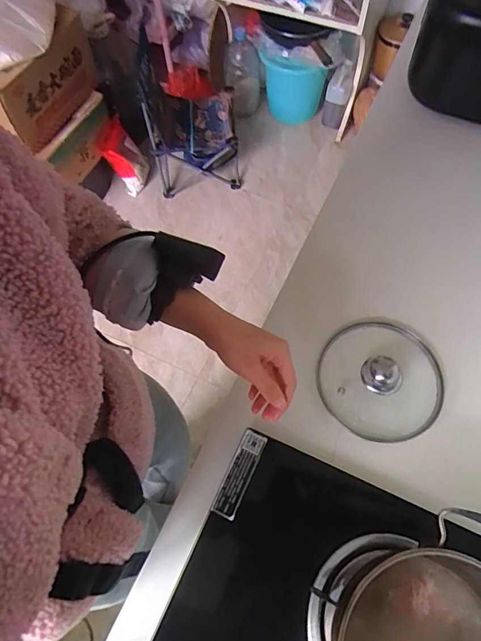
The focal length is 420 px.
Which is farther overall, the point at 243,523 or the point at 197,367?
the point at 197,367

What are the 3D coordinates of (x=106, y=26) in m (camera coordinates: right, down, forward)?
(-0.439, -0.961, 1.365)

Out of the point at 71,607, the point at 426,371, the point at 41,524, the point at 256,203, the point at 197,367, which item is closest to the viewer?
the point at 41,524

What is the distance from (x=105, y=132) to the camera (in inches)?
57.13

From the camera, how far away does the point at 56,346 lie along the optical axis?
28.6cm

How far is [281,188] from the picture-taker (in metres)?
1.66

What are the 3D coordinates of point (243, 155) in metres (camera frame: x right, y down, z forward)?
(0.013, -0.684, 1.728)

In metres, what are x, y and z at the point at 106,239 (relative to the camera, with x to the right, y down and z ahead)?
(-0.132, -0.079, 0.409)

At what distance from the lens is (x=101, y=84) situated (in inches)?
58.43

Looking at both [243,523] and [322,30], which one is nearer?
[243,523]

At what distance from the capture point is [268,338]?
0.42m

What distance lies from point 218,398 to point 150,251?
99.7cm

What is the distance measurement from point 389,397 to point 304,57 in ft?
4.52

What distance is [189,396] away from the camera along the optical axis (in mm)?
1341

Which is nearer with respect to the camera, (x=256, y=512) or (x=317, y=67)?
(x=256, y=512)

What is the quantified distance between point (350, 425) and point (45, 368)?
1.391 ft

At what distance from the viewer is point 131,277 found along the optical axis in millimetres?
400

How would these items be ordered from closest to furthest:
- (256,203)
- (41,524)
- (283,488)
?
(41,524) → (283,488) → (256,203)

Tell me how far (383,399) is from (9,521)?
485 mm

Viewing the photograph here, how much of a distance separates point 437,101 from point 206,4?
1.08 metres

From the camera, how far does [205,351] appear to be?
1.40m

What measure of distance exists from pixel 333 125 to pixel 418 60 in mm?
1040

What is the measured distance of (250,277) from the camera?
4.960 feet
